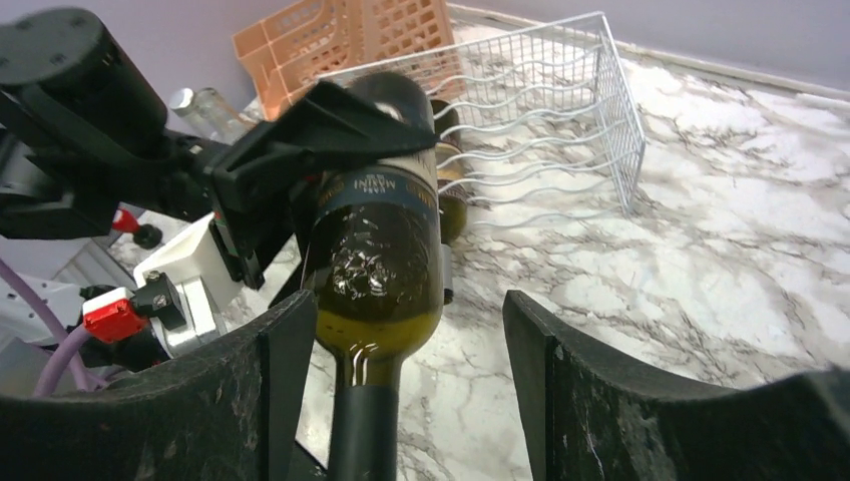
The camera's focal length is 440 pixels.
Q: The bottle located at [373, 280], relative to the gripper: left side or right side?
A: Left, as far as I can tell.
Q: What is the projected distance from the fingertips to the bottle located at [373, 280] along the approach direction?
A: Approx. 3.4 centimetres.
